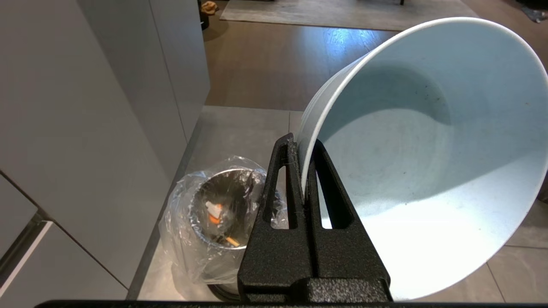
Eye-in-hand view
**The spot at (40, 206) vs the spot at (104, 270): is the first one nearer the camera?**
Yes.

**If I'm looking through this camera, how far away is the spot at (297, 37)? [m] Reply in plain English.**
That's 1.783 metres.

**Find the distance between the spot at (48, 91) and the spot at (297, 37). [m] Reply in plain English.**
It's about 1.633 metres.

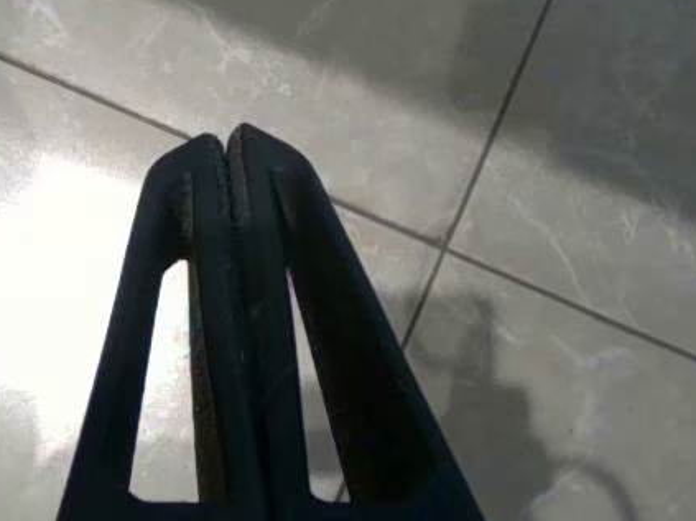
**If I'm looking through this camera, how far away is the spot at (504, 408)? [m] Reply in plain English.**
That's 0.649 metres.

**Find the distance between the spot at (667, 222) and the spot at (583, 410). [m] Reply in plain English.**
It's about 0.122 metres.

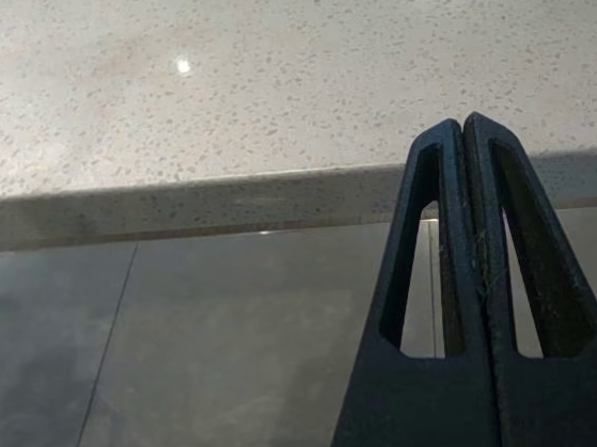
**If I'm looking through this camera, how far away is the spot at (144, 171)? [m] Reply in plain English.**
That's 0.370 metres.

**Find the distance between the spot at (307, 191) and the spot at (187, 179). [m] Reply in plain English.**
It's about 0.061 metres.

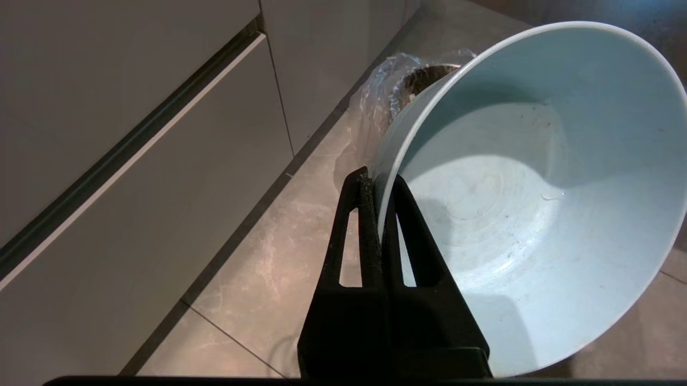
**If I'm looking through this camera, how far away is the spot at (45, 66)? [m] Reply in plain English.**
That's 0.258 metres.

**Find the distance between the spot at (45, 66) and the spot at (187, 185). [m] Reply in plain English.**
It's about 0.228 metres.

